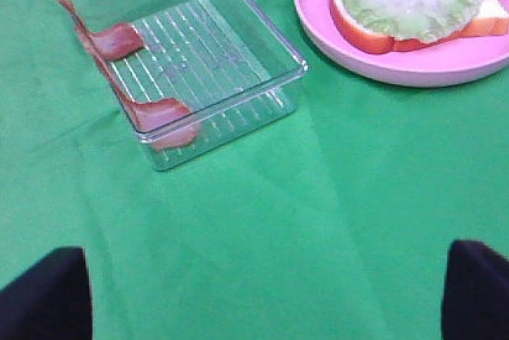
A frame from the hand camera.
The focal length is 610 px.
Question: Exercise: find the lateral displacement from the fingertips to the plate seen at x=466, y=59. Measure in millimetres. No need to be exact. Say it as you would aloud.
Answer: Right by one hundred seventy millimetres.

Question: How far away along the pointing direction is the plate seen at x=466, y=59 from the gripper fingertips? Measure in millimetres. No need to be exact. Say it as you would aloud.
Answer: Three hundred eighty millimetres.

